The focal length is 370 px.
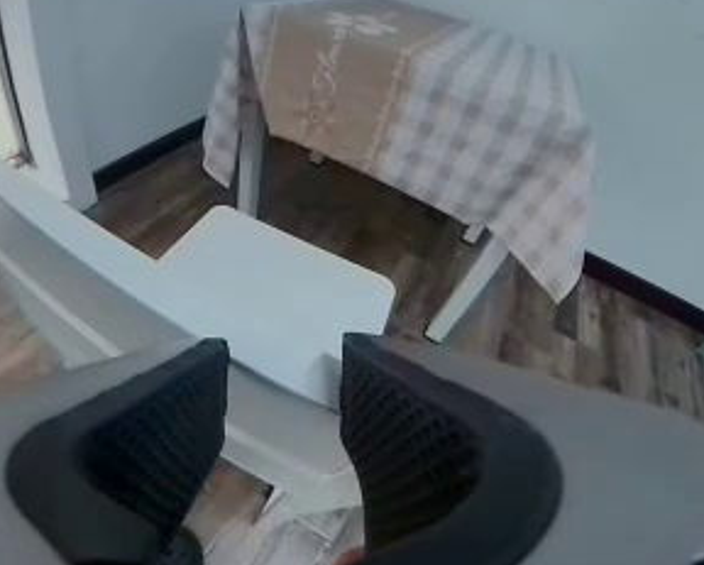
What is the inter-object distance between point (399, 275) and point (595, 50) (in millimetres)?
974

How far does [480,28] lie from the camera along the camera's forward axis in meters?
0.944

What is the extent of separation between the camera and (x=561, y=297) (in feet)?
2.337

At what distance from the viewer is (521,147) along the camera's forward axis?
0.641 meters

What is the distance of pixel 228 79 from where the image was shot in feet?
2.574

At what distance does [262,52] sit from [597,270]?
60.26 inches

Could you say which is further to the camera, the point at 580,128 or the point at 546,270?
the point at 546,270

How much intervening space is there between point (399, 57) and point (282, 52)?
278 millimetres

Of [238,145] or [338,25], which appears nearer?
[338,25]

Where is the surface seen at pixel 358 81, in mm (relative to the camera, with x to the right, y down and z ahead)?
(23, -401, 678)

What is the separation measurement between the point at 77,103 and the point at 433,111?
3.229ft

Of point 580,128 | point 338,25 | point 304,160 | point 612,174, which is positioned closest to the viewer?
point 580,128

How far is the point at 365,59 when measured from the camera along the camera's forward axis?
639 millimetres

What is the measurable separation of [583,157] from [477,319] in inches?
28.73

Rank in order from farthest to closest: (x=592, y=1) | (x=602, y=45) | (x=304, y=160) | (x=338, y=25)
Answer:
(x=304, y=160) > (x=602, y=45) > (x=592, y=1) > (x=338, y=25)

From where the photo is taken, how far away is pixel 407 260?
4.360ft

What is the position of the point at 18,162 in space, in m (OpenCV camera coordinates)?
(-1.206, -0.345, 0.971)

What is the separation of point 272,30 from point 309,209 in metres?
0.751

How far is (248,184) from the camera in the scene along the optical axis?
43.34 inches

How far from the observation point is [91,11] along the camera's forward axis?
0.667 m

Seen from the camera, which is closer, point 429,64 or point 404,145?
point 429,64

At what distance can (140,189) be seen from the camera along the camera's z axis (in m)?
1.203

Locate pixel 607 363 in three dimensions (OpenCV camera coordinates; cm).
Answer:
(88.3, 32.7, 125.5)
